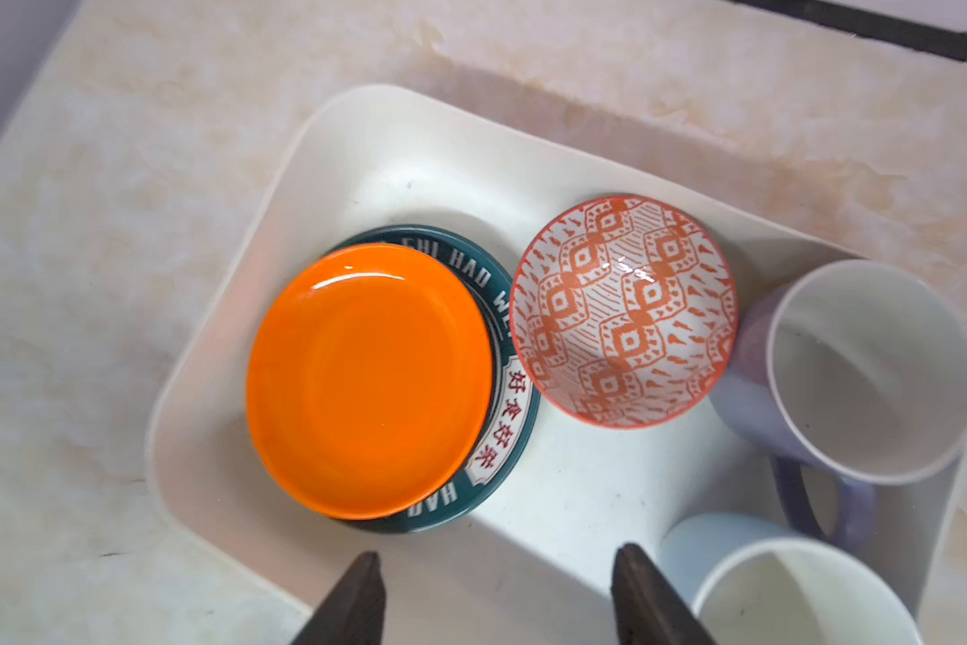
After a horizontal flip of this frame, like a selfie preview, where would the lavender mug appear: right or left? left
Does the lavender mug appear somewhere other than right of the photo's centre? no
